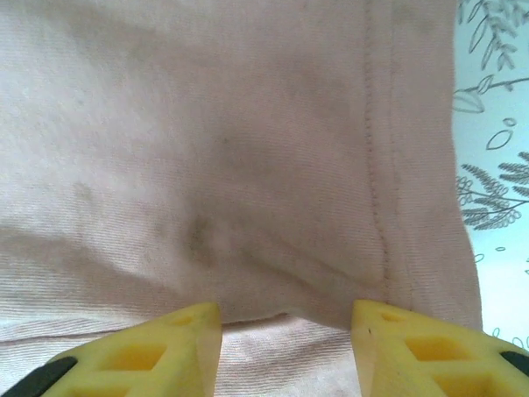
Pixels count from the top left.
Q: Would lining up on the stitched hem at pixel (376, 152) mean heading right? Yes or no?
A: yes
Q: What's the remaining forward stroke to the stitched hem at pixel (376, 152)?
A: About 0.024 meters along the axis.
